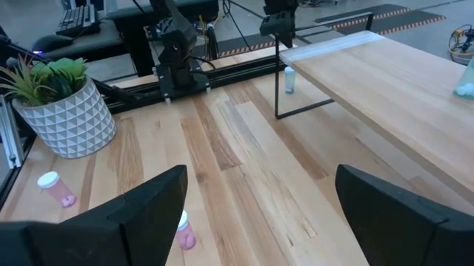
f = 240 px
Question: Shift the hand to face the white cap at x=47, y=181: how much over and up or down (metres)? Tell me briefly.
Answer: 0.298 m left and 0.134 m down in the gripper frame.

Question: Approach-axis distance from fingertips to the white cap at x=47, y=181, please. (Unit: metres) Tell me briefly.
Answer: Approximately 0.208 m.

